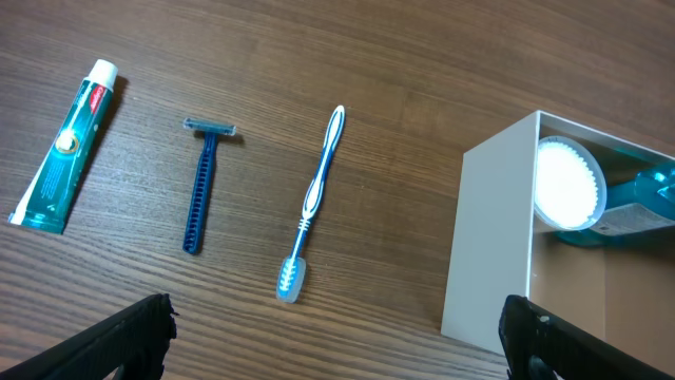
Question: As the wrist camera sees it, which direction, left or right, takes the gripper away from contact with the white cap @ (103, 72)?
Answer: right

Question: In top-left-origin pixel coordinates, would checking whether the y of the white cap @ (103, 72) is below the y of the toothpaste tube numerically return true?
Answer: yes

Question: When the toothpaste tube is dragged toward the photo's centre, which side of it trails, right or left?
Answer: left

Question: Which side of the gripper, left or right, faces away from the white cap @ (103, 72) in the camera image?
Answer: right

